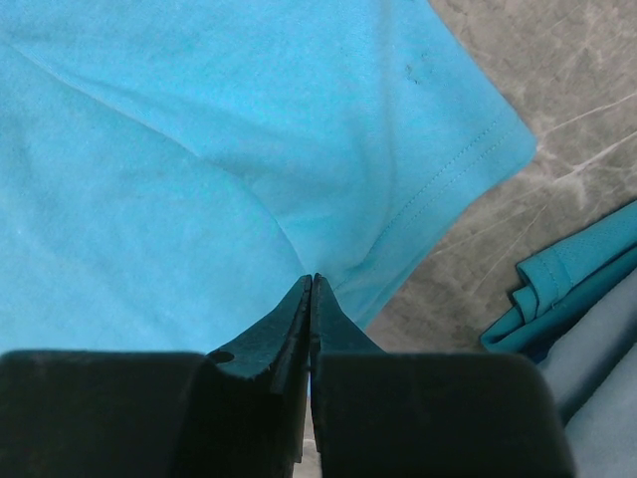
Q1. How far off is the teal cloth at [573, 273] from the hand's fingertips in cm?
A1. Roughly 12.5 centimeters

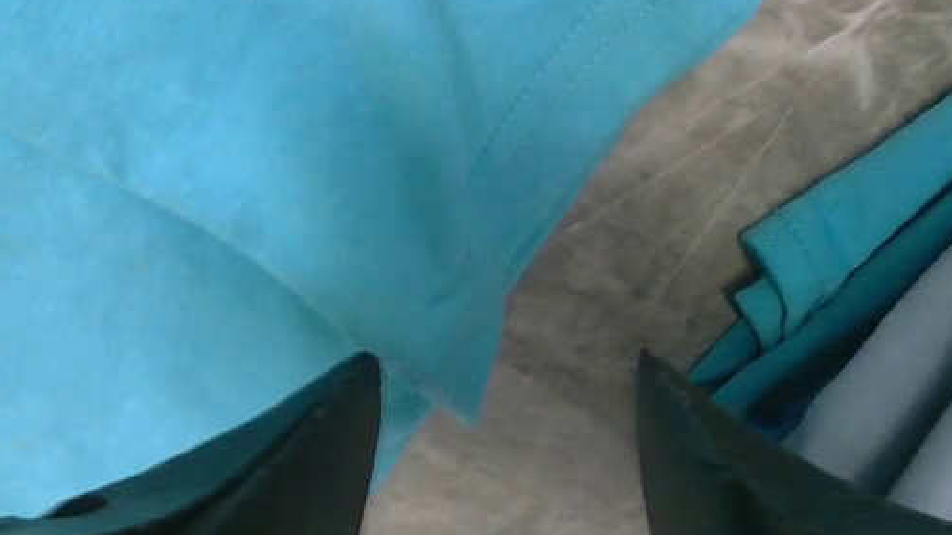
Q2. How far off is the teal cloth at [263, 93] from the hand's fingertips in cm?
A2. Roughly 6.7 centimeters

